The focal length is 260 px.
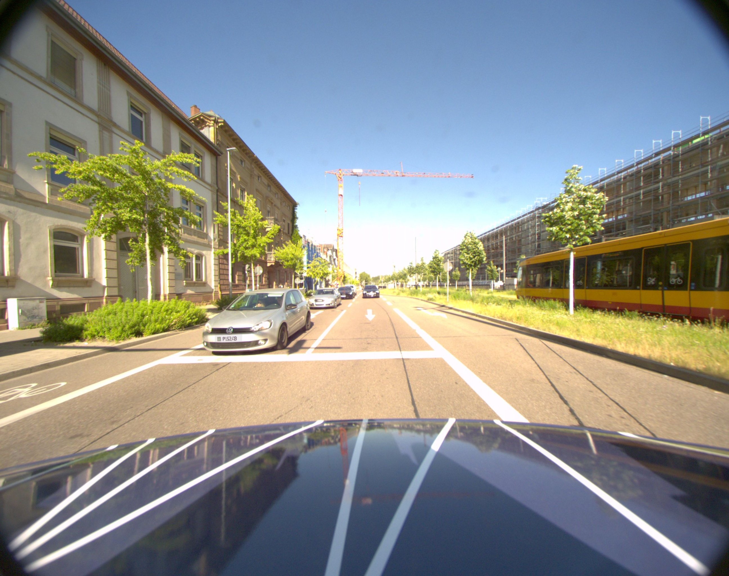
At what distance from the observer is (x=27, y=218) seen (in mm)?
9180

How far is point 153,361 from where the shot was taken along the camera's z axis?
5.91 m

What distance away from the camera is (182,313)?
31.0 feet

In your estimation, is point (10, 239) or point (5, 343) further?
point (10, 239)

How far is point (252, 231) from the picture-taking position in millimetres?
16987

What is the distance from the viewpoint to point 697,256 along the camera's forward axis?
8.03 meters

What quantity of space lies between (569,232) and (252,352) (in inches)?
439

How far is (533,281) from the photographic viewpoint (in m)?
16.5

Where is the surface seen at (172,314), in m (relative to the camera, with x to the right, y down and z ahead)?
(-6.84, 0.83, 9.04)

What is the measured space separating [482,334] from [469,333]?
0.40 metres

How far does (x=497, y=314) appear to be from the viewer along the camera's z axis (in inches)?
401

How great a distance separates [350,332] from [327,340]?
141 centimetres

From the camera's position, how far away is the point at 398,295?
3040 centimetres

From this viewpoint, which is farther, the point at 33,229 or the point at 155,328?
the point at 33,229

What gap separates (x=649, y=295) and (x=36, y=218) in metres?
22.6

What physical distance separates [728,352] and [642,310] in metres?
6.56

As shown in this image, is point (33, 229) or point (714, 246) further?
point (33, 229)

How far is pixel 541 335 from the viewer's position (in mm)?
6761

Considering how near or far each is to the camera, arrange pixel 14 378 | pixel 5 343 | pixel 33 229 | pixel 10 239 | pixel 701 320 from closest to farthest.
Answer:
pixel 14 378 → pixel 5 343 → pixel 701 320 → pixel 10 239 → pixel 33 229

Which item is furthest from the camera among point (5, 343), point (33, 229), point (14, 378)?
point (33, 229)

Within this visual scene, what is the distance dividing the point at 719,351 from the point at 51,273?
19.2 metres

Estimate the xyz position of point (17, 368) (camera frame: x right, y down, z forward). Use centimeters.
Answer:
(-712, 157, 522)

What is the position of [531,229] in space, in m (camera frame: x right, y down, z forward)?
(41.49, -15.34, 64.18)
